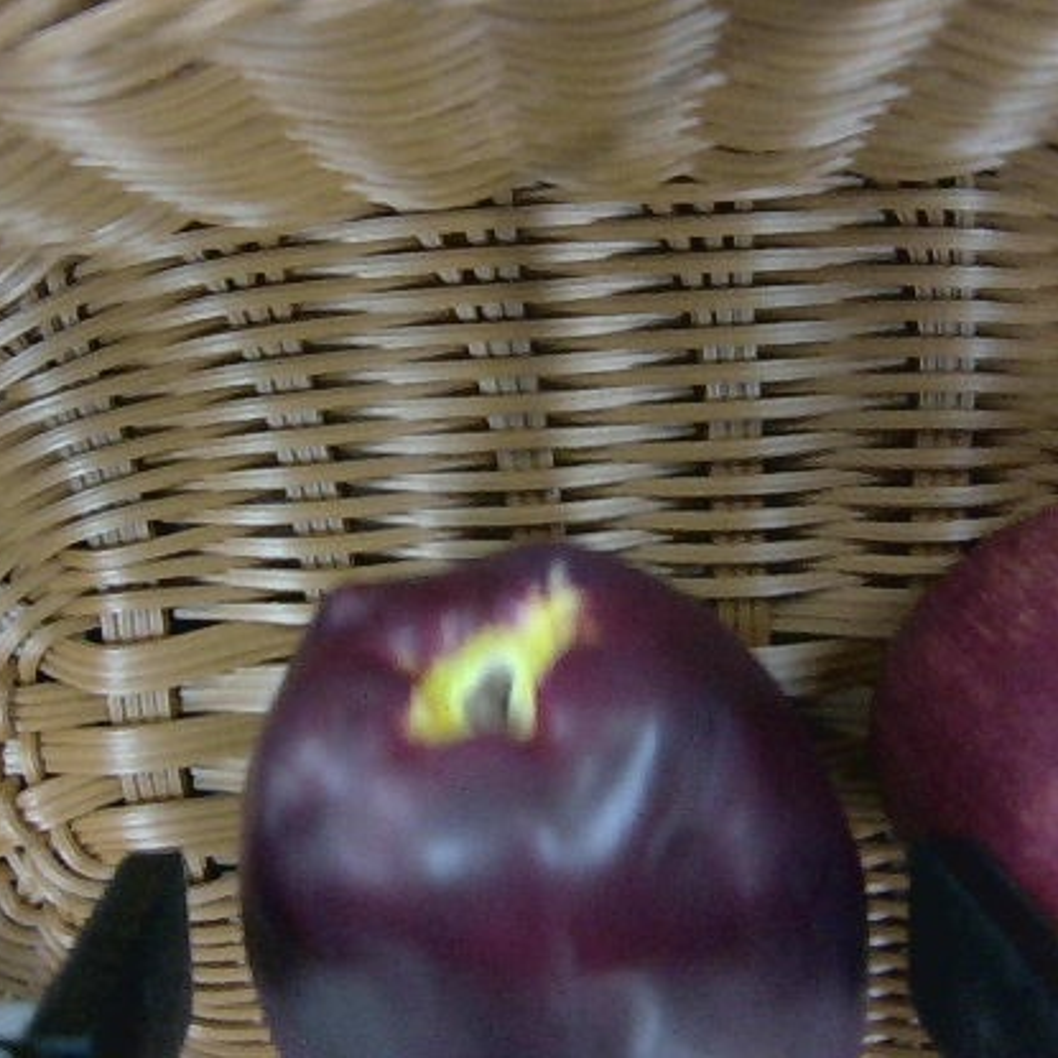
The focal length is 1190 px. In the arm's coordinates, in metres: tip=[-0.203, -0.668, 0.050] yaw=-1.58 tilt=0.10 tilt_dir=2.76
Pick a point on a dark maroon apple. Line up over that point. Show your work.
Dark maroon apple: at (551, 855)
Going straight down, the gripper lands at: (541, 872)
Error right in the image ≈ 0.000 m
Error up in the image ≈ 0.017 m
Image right, in the arm's axes = (cos(yaw), sin(yaw)) = (cos(-1.58), sin(-1.58)) = (-0.009, -1.000)
Image up, in the arm's axes = (-sin(yaw), cos(yaw)) = (1.000, -0.009)
Move = error right × image right + error up × image up = 0.000 × (-0.009, -1.000) + 0.017 × (1.000, -0.009) = (0.017, 0.000) m
Target = tip + move = (-0.203, -0.668) + (0.017, 0.000) = (-0.186, -0.668) m
Distance to move = √(0.017² + 0.000²) = 0.017 m
Lined up before moving (within 0.02 m)? 0.017 < 0.02, so yes
